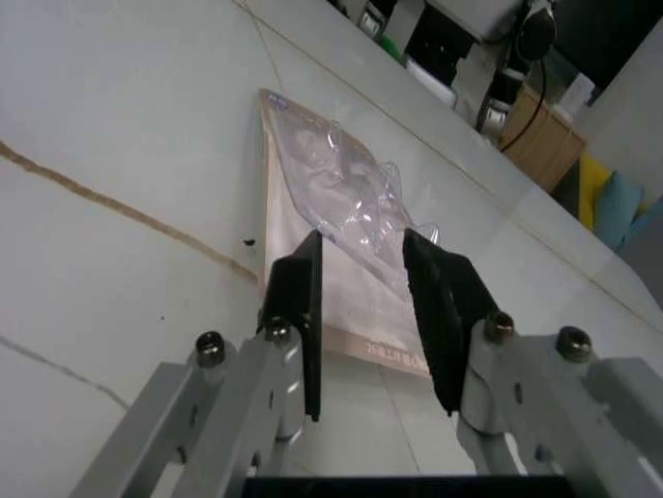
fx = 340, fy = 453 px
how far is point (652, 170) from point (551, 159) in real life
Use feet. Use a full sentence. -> The distance from point (551, 159) to point (652, 170) is 1.9 ft.
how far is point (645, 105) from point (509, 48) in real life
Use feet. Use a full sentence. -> The distance from point (509, 48) to point (645, 105) is 5.9 ft.
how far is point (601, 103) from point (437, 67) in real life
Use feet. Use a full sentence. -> The distance from point (437, 67) to point (601, 103) is 5.9 ft.
